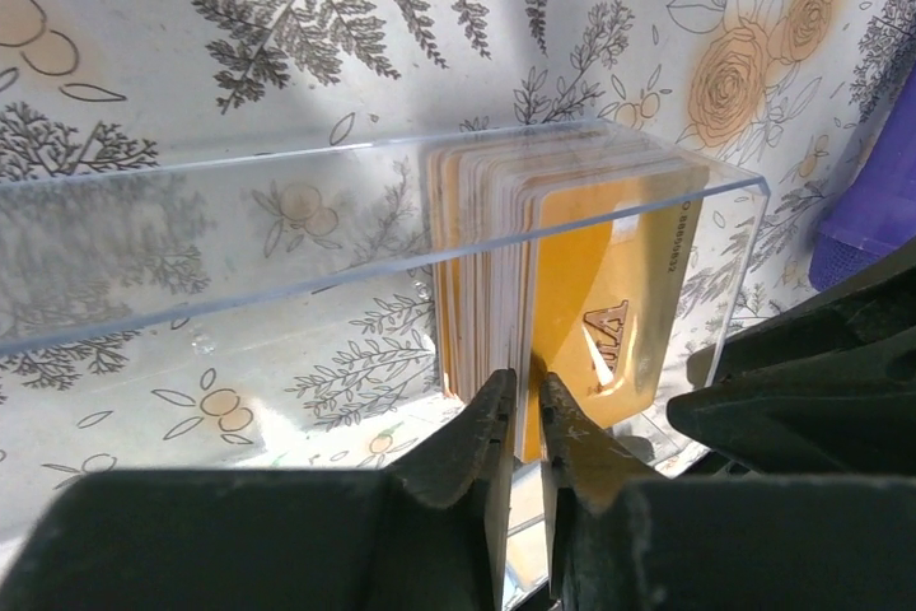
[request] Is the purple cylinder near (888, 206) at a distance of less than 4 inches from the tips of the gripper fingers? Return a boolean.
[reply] false
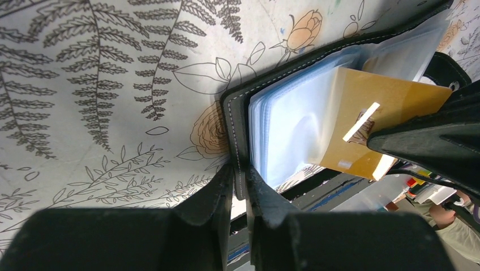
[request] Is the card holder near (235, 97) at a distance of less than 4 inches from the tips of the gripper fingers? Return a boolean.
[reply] true
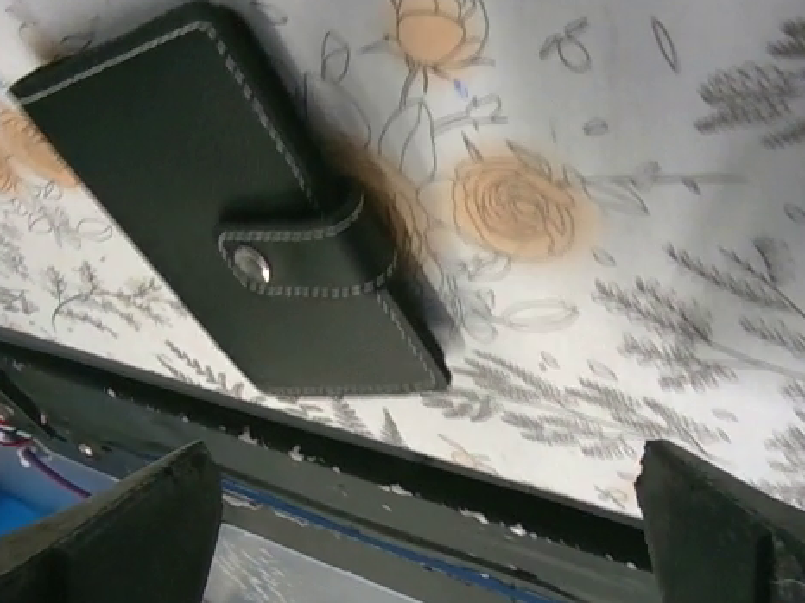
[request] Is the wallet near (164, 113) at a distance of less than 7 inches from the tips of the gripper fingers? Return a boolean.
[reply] true
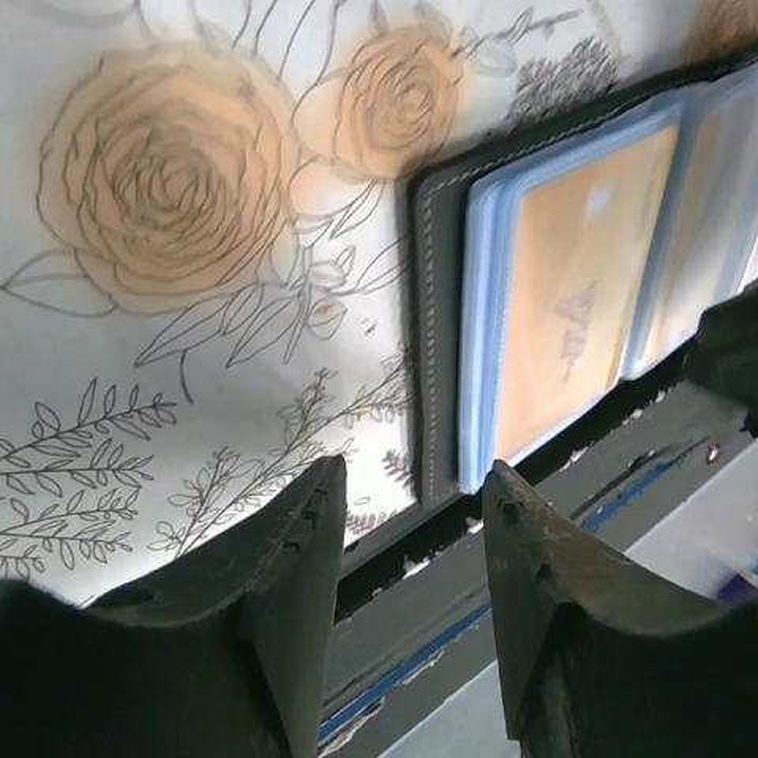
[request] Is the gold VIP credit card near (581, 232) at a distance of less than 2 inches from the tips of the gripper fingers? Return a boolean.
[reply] false
